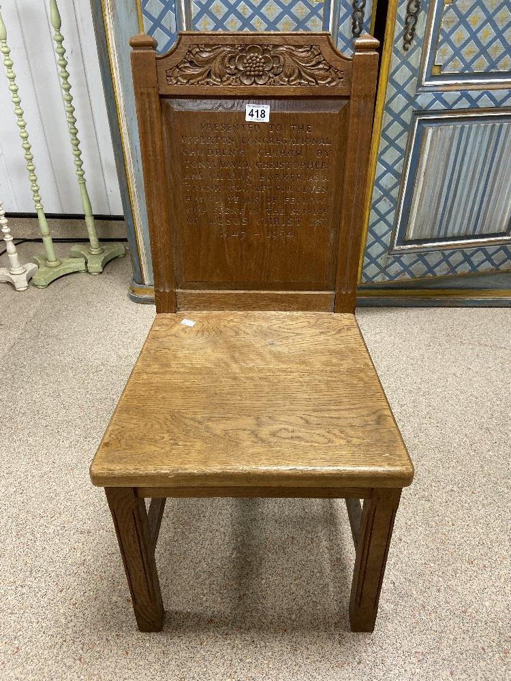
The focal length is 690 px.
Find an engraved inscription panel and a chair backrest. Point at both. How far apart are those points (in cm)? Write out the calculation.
Engraved inscription panel: at (255, 192), depth ≈ 118.7 cm
Chair backrest: at (255, 168), depth ≈ 117.2 cm
Gap in the image plane ≈ 3.7 cm
Depth gap = 118.7 - 117.2 = 1.5 cm
Straight-line distance = √(gap in the image plane² + depth gap²) = √(3.7² + 1.5²) = 4.0 cm
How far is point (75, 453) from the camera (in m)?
1.52
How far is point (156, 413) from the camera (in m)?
1.02
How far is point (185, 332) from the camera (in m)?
1.20
